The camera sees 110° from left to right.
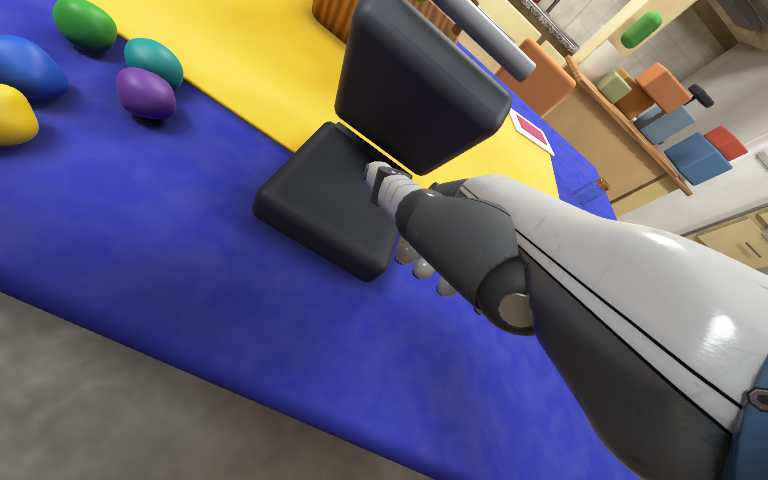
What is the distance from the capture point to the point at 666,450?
0.056 m

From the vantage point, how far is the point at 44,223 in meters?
0.262

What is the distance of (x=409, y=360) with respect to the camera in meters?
0.391

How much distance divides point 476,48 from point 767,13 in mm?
2398

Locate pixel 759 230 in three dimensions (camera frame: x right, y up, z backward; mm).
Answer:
(3882, 98, -2808)

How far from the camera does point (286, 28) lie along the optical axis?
620 mm

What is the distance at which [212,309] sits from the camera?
0.979 feet

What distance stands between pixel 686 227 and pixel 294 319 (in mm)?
4368

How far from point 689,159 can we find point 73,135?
3730mm

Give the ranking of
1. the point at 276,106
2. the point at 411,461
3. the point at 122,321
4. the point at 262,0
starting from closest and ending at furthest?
1. the point at 122,321
2. the point at 411,461
3. the point at 276,106
4. the point at 262,0

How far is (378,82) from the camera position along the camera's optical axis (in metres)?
0.327

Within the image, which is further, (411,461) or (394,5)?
(411,461)

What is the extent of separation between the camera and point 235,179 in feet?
1.267

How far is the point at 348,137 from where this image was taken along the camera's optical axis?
0.459 m

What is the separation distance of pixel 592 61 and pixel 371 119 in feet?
8.707

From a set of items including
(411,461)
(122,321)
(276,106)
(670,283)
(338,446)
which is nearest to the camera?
(670,283)

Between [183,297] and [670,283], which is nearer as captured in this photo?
[670,283]

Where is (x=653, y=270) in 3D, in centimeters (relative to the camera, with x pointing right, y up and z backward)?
(6.4, -0.7, -6.4)

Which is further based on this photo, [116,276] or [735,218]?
[735,218]

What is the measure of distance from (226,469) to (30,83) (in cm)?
95.1

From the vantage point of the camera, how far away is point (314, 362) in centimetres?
32.6

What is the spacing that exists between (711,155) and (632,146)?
28.93 inches

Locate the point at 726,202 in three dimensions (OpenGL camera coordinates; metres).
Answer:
(3.417, 0.374, -2.709)
